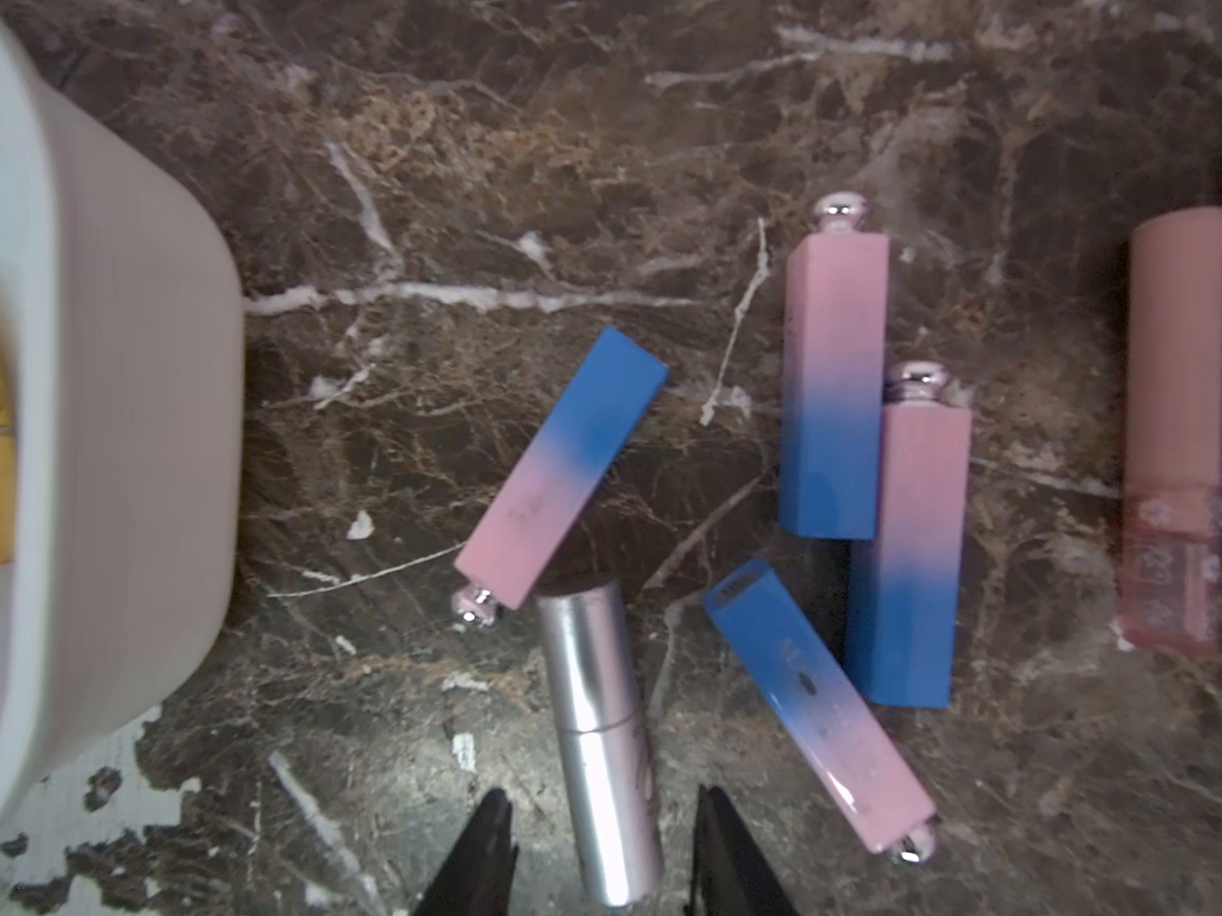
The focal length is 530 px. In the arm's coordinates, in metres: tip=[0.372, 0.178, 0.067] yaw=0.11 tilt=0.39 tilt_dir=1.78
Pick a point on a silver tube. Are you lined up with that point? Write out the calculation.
Silver tube: pixel (587, 658)
Going straight down, the gripper lands at: (609, 676)
Gap right in the picture ≈ -0.006 m
Gap up in the picture ≈ 0.004 m
Picture right, in the arm's axes = (cos(yaw), sin(yaw)) = (cos(0.11), sin(0.11)) = (0.994, 0.110)
Picture up, in the arm's axes = (-sin(yaw), cos(yaw)) = (-0.110, 0.994)
Move = gap right × picture right + gap up × picture up = -0.006 × (0.994, 0.110) + 0.004 × (-0.110, 0.994) = (-0.006, 0.003) m
Target = tip + move = (0.372, 0.178) + (-0.006, 0.003) = (0.366, 0.181) m
Distance to move = √((-0.006)² + 0.003²) = 0.007 m
Lined up (within 0.02 m)? 0.007 < 0.02, so yes
